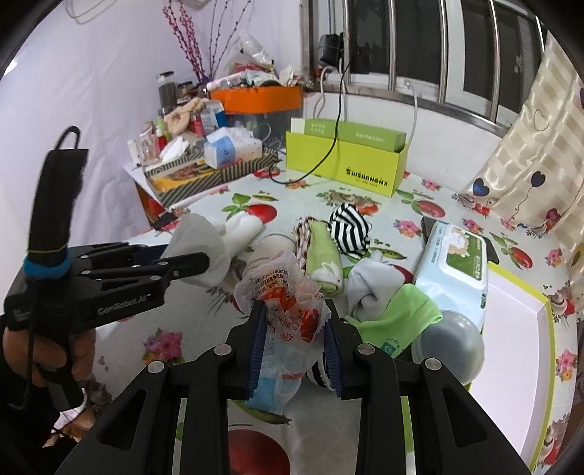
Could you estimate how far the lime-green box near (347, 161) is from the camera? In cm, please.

44.3

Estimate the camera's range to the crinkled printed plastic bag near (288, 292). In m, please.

0.122

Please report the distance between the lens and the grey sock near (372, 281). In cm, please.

19.3

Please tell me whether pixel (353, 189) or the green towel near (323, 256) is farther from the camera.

pixel (353, 189)

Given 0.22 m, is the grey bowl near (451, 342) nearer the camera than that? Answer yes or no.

Yes

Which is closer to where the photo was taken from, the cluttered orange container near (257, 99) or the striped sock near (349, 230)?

striped sock

